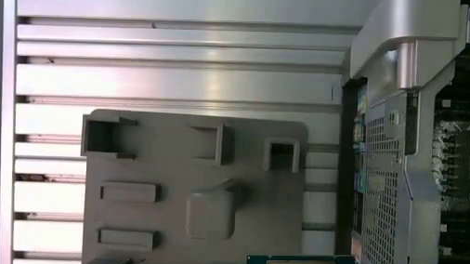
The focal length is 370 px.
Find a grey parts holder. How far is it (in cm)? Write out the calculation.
Position in the image: (166, 217)
Opposite edges: (84, 212), (300, 225)
Span in pixels = √((300 − 84)² + (225 − 212)²) = 216 px
True span ≈ 21.5 cm
Depth = focal length × true span ÷ span in pixels = 370 × 21.5 ÷ 216 = 36.8 cm
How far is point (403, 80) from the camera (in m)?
0.210
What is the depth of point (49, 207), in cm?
37.1
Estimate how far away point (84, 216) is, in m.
0.364
